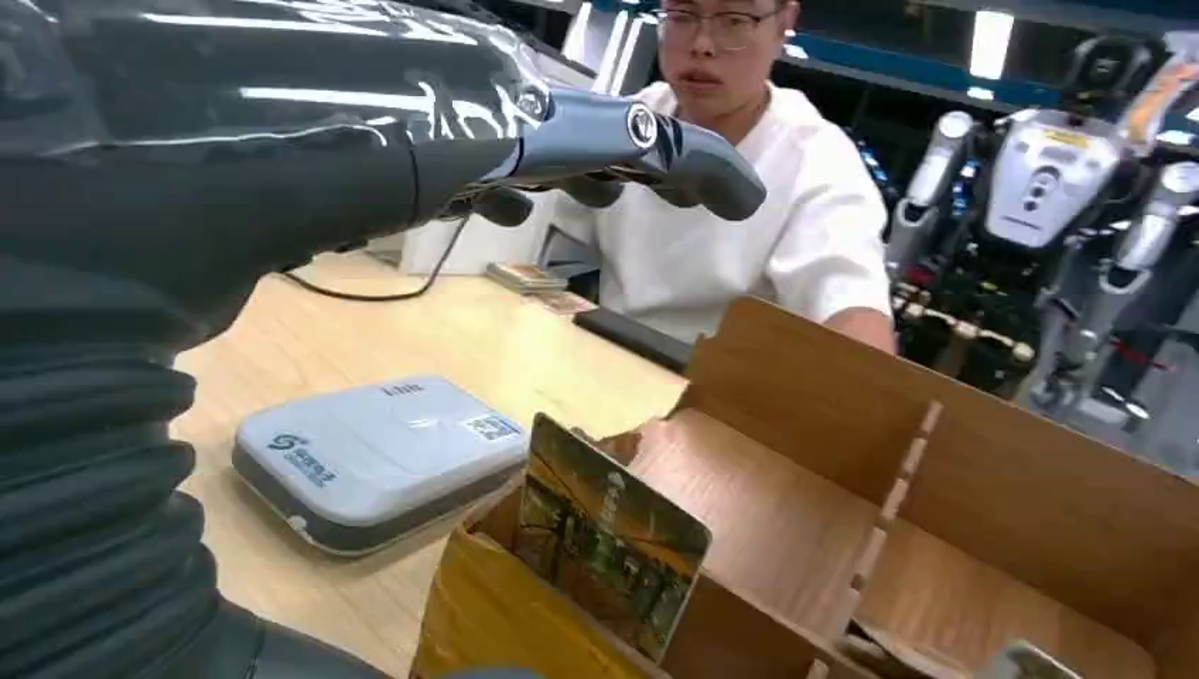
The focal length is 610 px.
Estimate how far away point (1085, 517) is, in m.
0.22
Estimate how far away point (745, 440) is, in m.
0.28
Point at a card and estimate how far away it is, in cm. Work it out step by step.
Position in the image: (610, 541)
Edges: (525, 483), (687, 599)
Apparent size = sqrt((687 - 525)**2 + (599 - 483)**2) = 199 px
Real size ~ 5.3 cm
Depth = focal length * real size / apparent size = 610 * 5.3 / 199 = 16.2 cm
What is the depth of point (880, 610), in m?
0.21
